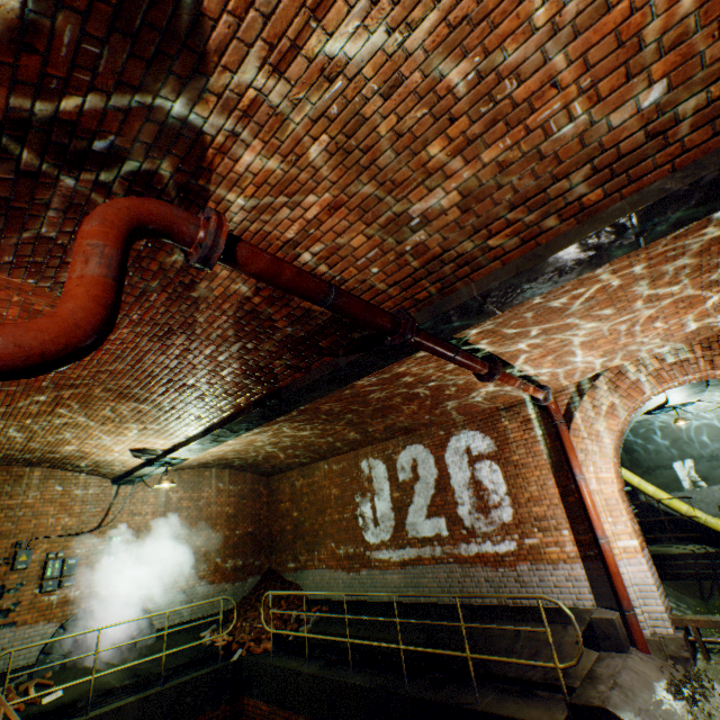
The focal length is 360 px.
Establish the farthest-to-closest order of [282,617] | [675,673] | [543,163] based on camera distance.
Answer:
[282,617] → [675,673] → [543,163]

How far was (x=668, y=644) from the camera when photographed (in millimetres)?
5379

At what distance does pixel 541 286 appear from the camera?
134 inches

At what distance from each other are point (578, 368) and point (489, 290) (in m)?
4.42

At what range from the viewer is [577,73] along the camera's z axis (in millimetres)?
2074

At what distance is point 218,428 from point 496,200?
557cm

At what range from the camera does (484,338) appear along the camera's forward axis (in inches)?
208

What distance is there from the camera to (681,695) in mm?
4523

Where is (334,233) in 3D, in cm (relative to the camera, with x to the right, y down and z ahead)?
(-21, -106, 302)

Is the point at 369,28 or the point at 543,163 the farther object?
the point at 543,163

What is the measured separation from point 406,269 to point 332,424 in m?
6.11

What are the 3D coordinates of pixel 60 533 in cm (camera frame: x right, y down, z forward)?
(-724, 419, 869)

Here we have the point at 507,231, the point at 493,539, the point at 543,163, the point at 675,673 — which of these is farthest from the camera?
the point at 493,539

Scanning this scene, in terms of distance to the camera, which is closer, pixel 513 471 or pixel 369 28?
pixel 369 28

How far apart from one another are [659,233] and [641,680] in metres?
5.63

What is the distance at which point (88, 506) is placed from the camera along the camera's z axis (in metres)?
9.26

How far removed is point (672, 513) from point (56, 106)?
1831 centimetres

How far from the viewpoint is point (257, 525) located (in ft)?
40.4

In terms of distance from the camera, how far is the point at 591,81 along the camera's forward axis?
211 cm

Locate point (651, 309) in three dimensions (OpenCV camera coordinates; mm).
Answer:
(4238, -727, 5227)

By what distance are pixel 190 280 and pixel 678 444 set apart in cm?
1656

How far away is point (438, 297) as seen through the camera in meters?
3.63

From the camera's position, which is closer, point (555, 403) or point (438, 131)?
point (438, 131)
